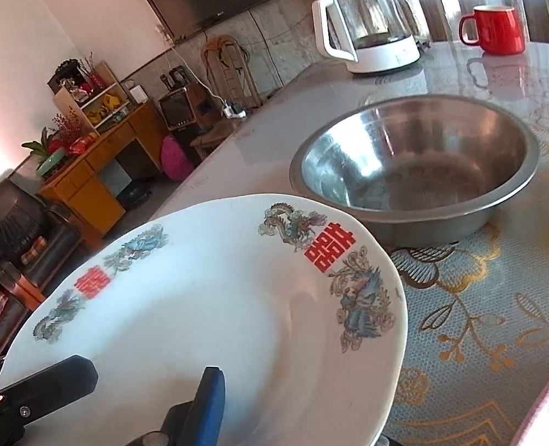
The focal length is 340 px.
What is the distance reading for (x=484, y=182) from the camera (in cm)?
20.5

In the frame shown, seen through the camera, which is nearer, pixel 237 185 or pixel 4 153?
pixel 237 185

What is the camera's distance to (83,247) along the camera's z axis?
2.394 metres

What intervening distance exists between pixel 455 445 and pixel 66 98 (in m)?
3.180

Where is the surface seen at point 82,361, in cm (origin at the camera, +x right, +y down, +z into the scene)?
(-8.4, 5.6, 11.9)

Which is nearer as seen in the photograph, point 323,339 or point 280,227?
point 323,339

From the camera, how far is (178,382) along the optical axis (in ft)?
0.446

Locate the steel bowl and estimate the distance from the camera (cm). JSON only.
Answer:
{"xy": [414, 169], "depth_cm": 25.0}

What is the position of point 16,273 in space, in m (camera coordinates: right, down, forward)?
(-1.793, 0.254, 1.824)

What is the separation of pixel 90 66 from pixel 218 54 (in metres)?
1.477

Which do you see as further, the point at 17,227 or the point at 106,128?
the point at 106,128

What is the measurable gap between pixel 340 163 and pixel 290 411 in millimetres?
197

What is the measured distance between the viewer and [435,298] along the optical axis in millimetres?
173

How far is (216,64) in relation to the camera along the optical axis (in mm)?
2140

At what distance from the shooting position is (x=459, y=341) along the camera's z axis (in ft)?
0.481

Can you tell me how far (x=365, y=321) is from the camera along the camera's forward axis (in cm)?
10.2

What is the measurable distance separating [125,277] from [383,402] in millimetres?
162

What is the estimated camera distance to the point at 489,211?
0.180 metres
